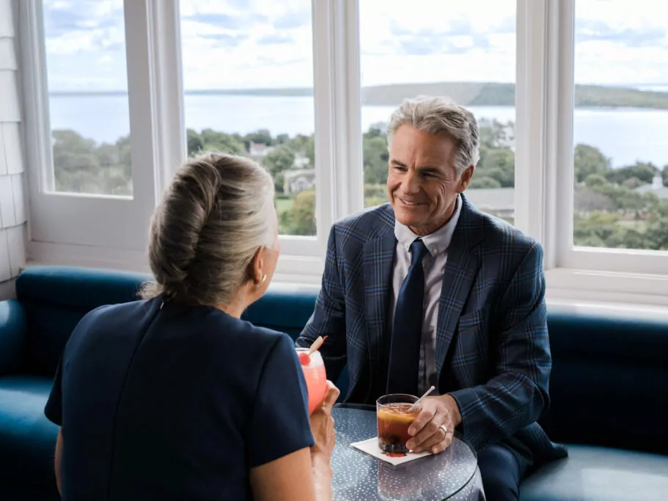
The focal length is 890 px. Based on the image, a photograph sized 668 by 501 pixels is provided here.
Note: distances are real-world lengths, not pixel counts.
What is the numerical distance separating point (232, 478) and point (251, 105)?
94.8 inches

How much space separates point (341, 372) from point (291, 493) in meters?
1.35

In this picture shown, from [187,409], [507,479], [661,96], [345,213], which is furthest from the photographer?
[345,213]

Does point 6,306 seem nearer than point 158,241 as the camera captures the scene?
No

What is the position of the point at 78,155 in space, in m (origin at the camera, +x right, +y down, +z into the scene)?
(-1.12, -0.42, 3.89)

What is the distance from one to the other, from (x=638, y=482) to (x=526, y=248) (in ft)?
2.11

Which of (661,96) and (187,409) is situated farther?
(661,96)

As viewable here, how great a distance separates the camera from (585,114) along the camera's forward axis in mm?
2875

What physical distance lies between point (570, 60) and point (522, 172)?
0.38 metres

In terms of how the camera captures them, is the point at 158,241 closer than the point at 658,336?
Yes

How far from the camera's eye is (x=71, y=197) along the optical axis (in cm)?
385

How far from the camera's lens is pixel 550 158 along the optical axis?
2.88m

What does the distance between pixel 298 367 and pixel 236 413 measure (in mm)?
128

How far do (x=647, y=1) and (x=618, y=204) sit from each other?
64cm

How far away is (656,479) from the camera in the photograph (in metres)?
2.21

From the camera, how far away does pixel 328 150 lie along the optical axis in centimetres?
325

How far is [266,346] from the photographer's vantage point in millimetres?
1259

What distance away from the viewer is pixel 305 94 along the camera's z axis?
11.0ft

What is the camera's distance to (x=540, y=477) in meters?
2.25

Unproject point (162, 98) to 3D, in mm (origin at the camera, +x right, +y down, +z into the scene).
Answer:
(-685, -606, 3554)

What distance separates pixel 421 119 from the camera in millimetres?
2131

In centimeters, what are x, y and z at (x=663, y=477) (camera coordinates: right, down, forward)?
(83, 57, 222)

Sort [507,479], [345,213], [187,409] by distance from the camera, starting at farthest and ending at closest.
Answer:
[345,213], [507,479], [187,409]
